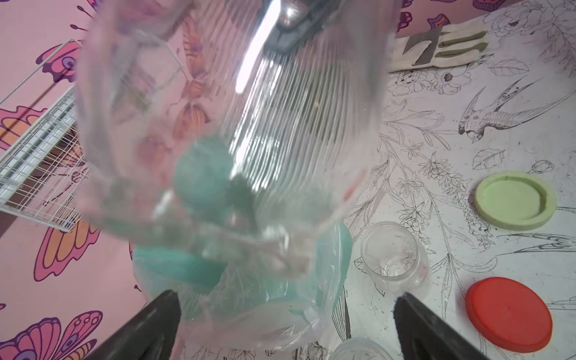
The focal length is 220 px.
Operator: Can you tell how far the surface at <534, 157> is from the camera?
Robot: The surface at <534, 157> sits about 0.330 m away.
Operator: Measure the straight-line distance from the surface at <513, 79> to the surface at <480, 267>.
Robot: Estimated: 0.336 m.
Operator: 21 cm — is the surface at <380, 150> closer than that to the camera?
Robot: Nope.
